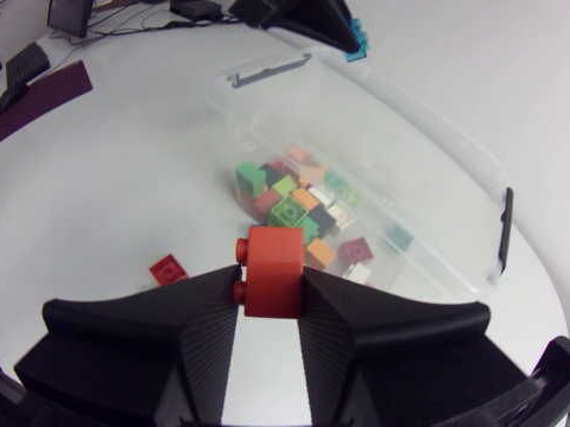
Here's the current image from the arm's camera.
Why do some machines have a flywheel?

A flywheel stores rotational energy and helps keep the machine's speed steady.

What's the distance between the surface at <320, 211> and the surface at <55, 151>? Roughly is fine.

466mm

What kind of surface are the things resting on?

A white tabletop

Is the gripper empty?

No, it's holding something.

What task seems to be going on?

Picking up toy bricks, likely to sort them

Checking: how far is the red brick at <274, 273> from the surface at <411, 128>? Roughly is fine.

274mm

